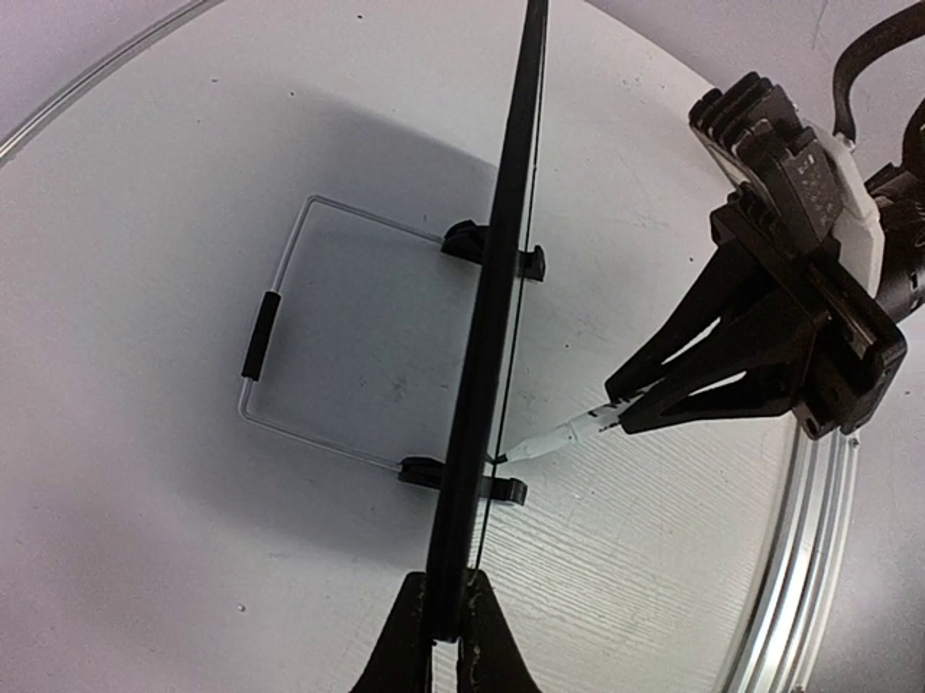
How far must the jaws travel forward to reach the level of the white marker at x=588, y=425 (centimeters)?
9.2
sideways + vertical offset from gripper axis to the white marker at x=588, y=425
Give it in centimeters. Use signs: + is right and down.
[+5.4, +2.5]
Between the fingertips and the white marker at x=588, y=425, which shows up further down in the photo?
the fingertips
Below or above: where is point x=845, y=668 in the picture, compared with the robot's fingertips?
below
